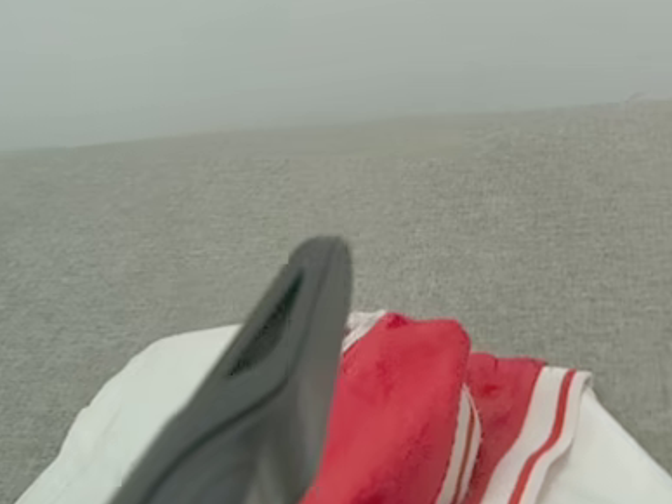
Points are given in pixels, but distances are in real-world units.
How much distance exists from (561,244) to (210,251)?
0.543 feet

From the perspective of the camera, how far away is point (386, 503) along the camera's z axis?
0.216 meters

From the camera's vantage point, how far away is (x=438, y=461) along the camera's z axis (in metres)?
0.229

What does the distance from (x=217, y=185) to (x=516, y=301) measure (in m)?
0.206

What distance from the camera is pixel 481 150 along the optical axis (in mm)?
444

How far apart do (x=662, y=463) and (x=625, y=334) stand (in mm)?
59

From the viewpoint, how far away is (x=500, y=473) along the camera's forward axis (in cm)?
24.5

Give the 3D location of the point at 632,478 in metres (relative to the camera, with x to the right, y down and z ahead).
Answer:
(0.085, 0.066, 0.236)

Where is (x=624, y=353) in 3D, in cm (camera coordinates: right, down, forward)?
(10.3, 3.7, 29.4)

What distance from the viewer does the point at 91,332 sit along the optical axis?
0.387 metres

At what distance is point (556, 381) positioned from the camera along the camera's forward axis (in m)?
0.278

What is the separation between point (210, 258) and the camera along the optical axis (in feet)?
1.350

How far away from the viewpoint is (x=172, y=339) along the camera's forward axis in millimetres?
338

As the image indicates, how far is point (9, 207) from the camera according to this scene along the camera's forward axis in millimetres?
517

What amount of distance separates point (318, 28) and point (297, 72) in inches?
1.72

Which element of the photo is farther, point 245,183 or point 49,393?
point 245,183

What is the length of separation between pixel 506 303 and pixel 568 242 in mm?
46

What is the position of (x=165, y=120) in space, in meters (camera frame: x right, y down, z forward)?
(-0.142, -0.114, 0.763)

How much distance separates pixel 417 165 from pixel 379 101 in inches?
10.38
